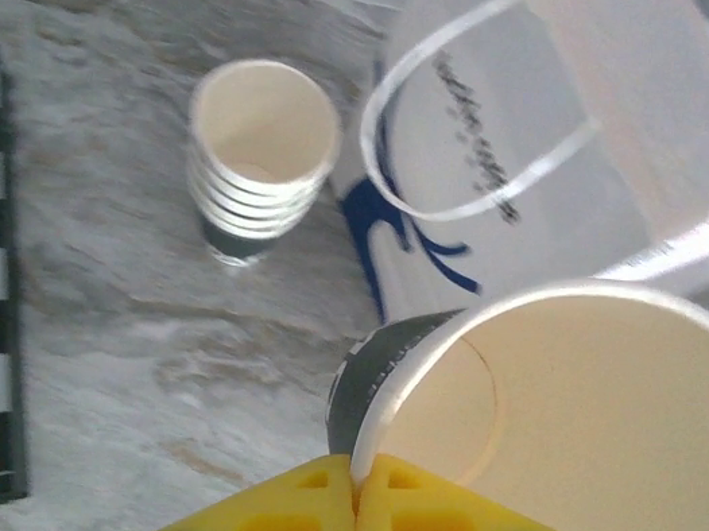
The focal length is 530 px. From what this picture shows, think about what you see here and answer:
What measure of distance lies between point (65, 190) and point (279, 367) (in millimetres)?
238

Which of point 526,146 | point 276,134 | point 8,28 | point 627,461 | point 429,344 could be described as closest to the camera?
point 429,344

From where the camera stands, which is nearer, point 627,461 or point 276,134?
point 627,461

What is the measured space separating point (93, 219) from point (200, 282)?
0.343 feet

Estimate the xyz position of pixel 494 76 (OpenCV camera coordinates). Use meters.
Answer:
(0.075, -0.102, 0.290)

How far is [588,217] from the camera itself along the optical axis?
0.25 meters

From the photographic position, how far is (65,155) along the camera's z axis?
0.46 m

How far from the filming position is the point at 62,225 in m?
0.44

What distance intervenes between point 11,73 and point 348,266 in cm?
34.7

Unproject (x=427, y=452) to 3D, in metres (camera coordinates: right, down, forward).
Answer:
(0.023, 0.059, 0.164)

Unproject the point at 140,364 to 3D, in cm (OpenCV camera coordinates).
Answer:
(-17.3, 8.0, 42.2)

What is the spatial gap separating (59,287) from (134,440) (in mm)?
137

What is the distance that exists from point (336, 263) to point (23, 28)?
1.180 feet

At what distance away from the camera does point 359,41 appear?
604 millimetres

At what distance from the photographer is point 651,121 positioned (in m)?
0.25

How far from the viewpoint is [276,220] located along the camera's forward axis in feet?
1.19

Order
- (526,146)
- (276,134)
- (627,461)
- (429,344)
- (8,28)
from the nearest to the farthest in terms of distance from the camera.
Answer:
(429,344)
(627,461)
(526,146)
(276,134)
(8,28)

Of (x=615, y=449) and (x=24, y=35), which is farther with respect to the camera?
(x=24, y=35)

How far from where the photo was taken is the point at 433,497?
7.2 centimetres

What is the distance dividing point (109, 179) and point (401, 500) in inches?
18.27

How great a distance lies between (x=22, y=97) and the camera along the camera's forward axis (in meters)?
0.46

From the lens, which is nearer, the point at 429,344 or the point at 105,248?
the point at 429,344

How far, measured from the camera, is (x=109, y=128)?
0.48 meters
